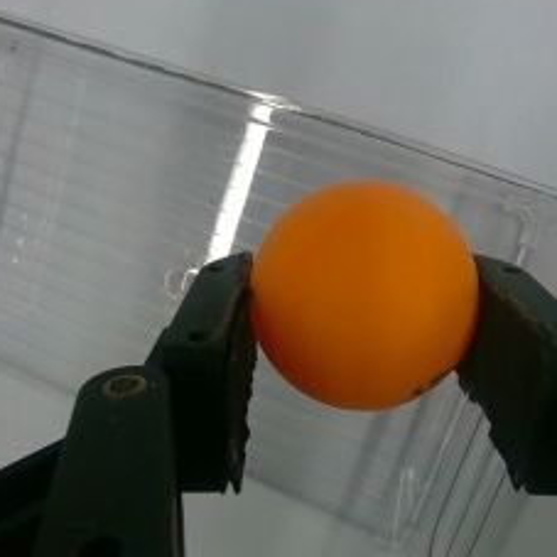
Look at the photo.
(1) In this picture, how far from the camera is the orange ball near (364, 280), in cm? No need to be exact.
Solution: Roughly 7 cm.
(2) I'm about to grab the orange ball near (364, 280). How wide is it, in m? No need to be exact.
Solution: Roughly 0.03 m.
